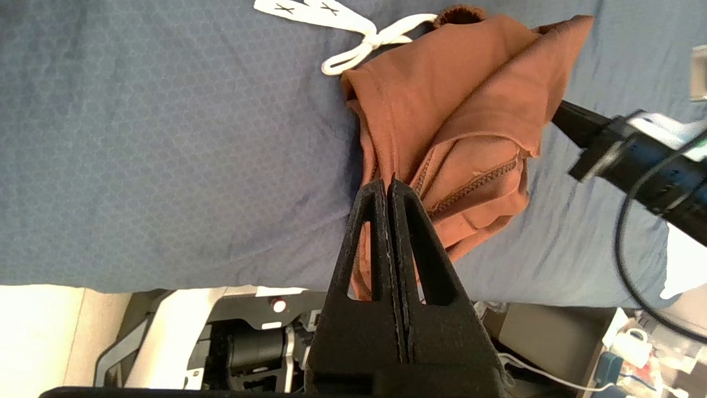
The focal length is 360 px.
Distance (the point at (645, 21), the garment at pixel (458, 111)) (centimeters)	51
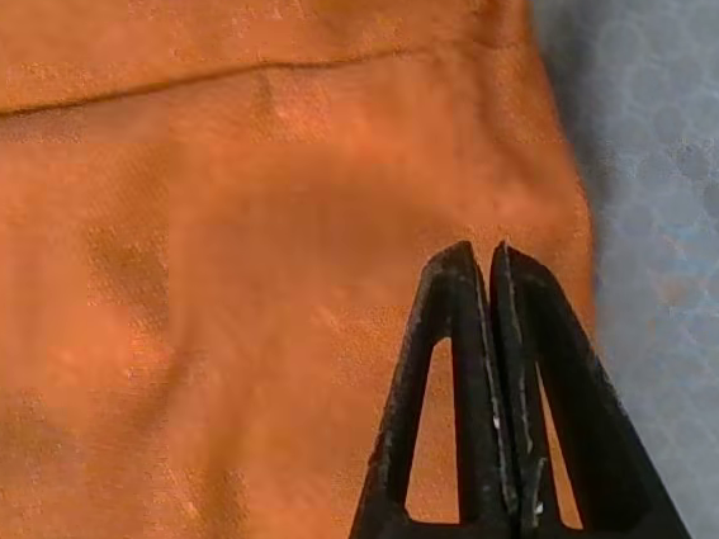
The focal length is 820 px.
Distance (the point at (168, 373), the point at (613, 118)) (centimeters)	9
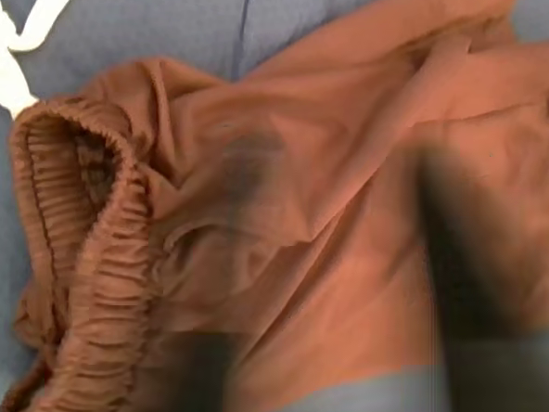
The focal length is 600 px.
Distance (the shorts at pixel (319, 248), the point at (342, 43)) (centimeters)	13
